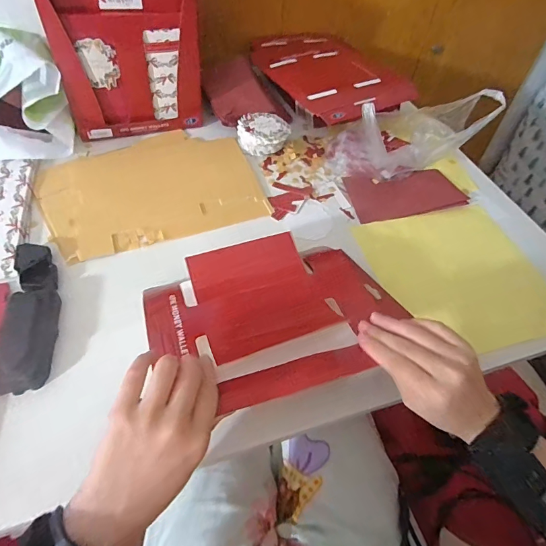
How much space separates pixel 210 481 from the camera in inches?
18.09

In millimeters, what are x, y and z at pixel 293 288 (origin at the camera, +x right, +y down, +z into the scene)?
(23, 14, 418)

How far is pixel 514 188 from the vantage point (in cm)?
138.1

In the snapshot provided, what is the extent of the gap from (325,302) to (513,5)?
1.265 metres

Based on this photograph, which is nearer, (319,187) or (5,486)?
(5,486)

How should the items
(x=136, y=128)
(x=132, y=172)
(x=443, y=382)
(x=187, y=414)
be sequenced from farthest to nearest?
(x=136, y=128) → (x=132, y=172) → (x=443, y=382) → (x=187, y=414)

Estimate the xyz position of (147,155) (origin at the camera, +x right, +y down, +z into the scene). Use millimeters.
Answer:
(-200, -190, 592)

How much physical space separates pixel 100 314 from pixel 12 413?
0.386 ft

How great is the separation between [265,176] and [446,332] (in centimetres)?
36.3

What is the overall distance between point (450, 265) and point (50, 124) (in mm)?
602

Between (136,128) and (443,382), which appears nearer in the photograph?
(443,382)

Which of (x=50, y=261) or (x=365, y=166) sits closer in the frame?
(x=50, y=261)

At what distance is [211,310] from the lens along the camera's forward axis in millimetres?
397

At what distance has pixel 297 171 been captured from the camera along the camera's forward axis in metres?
0.609

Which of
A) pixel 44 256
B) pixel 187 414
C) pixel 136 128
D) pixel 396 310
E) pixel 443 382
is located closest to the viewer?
pixel 187 414

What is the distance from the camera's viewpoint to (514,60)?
118.5 cm

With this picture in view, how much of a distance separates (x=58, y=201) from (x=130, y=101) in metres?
0.199

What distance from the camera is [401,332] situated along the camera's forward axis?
1.176 ft

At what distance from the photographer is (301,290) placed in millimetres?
416

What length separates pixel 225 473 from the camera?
46.7cm

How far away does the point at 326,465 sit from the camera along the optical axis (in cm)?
47.6

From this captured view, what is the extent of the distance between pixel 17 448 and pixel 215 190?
1.226ft

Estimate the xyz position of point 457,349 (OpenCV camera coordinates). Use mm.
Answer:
(159, 64, 338)
